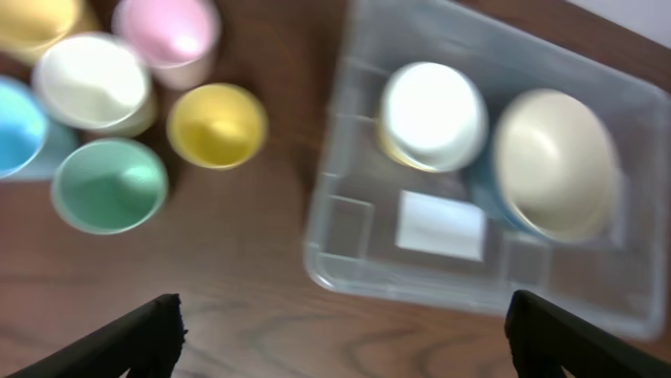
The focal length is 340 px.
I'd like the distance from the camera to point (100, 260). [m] I'd estimate 0.339 m.
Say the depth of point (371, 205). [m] Estimated at 0.420 m.
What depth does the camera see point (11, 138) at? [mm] It's roughly 303 mm from the lens.
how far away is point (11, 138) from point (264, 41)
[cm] approx 26.4 cm
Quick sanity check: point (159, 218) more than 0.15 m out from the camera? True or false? true
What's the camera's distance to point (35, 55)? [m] Its depth is about 0.279 m.
